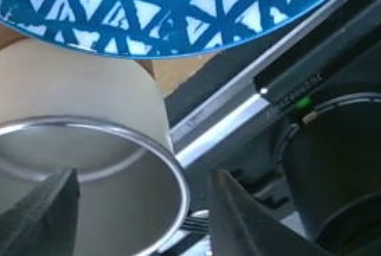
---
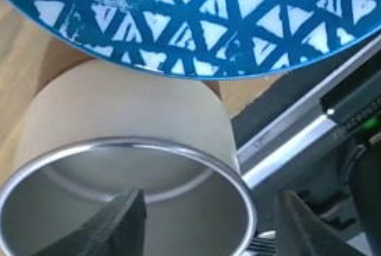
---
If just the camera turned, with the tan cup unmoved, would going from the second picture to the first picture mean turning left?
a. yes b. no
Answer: b.
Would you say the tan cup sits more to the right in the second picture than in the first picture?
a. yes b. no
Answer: a.
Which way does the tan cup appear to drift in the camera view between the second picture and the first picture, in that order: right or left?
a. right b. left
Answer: b.
